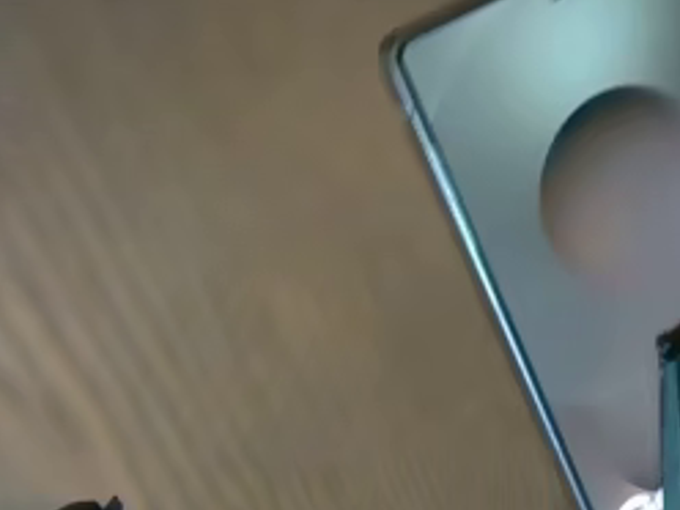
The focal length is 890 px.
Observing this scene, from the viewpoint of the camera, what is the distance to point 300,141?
285 mm

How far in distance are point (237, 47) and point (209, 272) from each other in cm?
7.3

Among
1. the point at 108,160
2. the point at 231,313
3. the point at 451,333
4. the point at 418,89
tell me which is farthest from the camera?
the point at 451,333

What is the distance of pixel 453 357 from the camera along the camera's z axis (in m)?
0.372

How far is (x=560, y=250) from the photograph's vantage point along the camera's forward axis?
0.186 metres

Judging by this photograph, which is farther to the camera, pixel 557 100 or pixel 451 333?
pixel 451 333

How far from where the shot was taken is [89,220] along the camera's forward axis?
269mm

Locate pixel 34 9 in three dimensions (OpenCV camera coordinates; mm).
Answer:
(-70, -59, 235)

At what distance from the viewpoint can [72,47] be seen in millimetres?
243

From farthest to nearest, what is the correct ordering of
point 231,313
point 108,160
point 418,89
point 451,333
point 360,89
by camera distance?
point 451,333 > point 231,313 > point 360,89 > point 108,160 > point 418,89

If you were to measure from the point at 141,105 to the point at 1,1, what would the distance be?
0.042m

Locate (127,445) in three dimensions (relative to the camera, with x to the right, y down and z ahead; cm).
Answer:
(-6.6, 6.2, 31.7)

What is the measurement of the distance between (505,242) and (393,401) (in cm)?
19.7

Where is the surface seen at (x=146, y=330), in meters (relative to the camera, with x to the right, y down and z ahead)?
(-0.056, 0.023, 0.296)

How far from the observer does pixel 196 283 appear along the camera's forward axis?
11.63 inches

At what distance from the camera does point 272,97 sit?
27.4cm

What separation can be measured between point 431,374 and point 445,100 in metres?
0.217

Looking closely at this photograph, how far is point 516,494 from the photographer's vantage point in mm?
449

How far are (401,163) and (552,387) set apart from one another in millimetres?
132

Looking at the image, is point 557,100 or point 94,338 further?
point 94,338

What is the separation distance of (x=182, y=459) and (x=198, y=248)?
0.085 meters

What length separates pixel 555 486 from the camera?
46.4 centimetres

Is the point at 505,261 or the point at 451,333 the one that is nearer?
the point at 505,261
